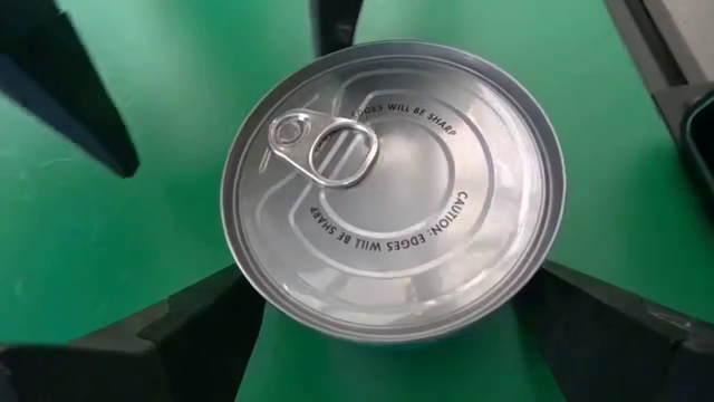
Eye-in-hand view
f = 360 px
Query: In which direction and by how much should the end effector translate sideways to align with the silver-lidded tin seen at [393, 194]? Report lengths in mm. Number only. Positive means left.
Result: 2
Query: need the TCP aimed at the silver-lidded tin, camera frame up or down?
Result: up
Query: If I'm looking through this camera, how far away is the silver-lidded tin? Report lengths in mm. Number only.
Result: 85
